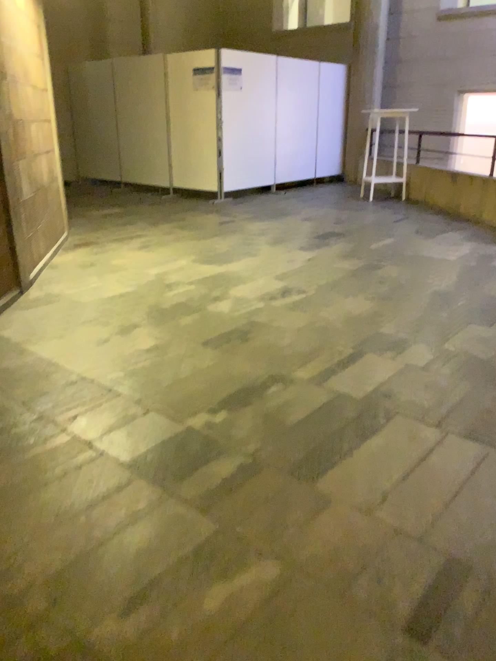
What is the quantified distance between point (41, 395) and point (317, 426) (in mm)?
1129

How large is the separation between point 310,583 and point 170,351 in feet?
4.92

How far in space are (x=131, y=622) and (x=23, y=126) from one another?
3433 mm

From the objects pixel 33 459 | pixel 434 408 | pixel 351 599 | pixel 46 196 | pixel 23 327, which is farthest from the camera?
pixel 46 196

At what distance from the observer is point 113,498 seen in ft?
5.36

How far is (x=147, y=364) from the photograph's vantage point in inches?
99.0

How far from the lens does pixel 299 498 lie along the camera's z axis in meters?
1.64

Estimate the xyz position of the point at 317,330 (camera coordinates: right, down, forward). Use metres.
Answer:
(0.38, 0.04, 2.93)

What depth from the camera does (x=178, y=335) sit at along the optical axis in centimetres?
283

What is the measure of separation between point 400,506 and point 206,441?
68 cm

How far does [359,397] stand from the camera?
2242 mm

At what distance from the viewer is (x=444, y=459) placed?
1823 mm

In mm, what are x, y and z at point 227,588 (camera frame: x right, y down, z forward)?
(-47, 639, 1320)

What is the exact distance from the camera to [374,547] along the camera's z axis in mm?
1454

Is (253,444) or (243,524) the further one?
(253,444)

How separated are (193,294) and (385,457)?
6.33ft

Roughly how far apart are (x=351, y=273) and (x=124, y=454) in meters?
2.54

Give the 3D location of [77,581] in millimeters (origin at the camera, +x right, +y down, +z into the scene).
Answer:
(-415, 631, 1343)

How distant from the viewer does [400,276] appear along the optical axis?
154 inches

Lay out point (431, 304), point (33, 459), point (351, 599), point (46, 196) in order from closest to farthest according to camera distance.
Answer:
point (351, 599), point (33, 459), point (431, 304), point (46, 196)

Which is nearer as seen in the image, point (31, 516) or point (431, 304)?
point (31, 516)

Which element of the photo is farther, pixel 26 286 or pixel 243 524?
pixel 26 286

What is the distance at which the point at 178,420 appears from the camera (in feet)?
6.76
